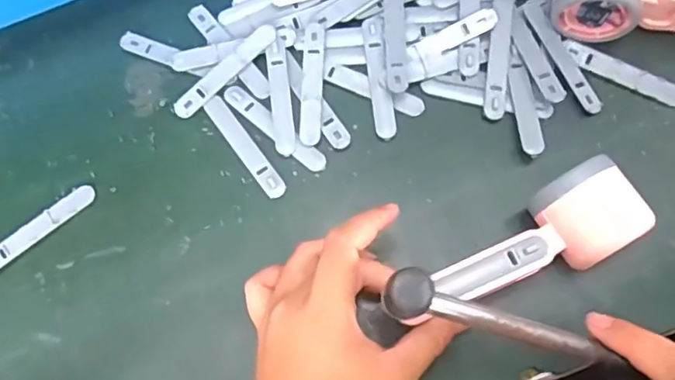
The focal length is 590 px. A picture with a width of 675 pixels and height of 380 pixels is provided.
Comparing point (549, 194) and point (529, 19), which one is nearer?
point (549, 194)

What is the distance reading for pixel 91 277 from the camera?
41.0 cm

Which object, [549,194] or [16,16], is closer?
[549,194]

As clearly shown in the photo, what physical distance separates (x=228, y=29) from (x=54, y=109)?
0.478 feet

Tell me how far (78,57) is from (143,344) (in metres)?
0.229

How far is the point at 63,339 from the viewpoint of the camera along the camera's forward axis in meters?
0.394

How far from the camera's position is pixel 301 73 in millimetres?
440

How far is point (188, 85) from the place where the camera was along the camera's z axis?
0.448m

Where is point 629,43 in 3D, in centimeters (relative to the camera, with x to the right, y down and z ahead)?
(21.3, -10.6, 43.0)

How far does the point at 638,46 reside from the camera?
430 mm

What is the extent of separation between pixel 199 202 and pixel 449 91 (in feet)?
0.648

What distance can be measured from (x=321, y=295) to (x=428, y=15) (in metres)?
0.243

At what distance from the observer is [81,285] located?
1.336ft

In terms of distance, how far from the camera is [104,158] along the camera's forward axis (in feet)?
1.429

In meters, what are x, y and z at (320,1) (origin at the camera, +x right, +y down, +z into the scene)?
(-0.013, -0.145, 0.453)

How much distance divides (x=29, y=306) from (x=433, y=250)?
27.8 centimetres

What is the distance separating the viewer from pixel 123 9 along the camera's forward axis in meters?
0.473

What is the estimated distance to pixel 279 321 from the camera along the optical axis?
0.337 meters

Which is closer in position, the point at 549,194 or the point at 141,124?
the point at 549,194

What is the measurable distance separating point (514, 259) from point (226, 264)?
0.192m

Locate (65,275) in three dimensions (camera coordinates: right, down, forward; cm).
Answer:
(-19.0, 6.0, 41.1)
